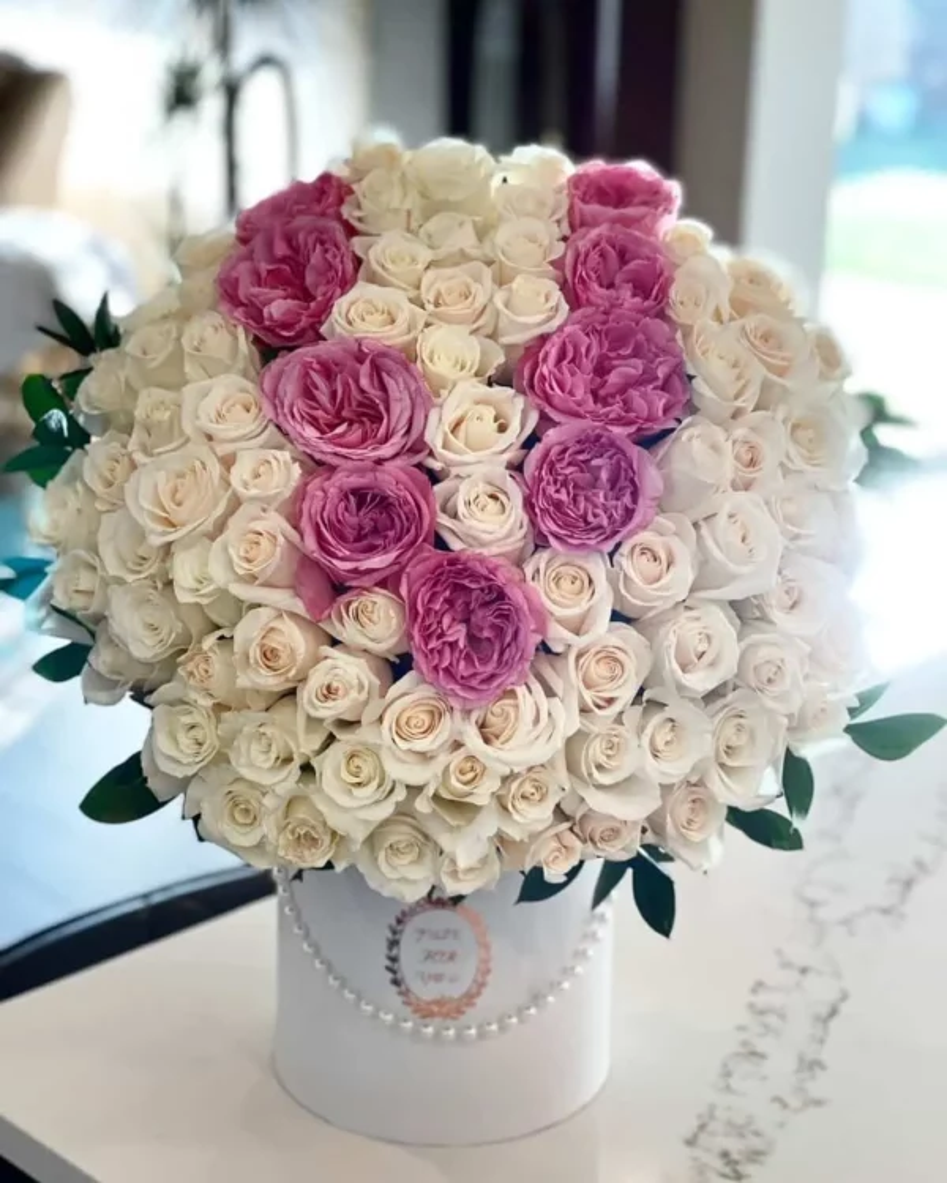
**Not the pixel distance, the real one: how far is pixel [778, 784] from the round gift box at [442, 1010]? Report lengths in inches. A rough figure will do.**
9 inches.

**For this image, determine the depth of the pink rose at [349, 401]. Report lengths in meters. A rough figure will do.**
1.16 meters.

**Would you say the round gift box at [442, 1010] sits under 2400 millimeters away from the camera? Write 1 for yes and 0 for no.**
1

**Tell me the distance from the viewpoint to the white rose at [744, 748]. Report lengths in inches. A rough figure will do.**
46 inches.

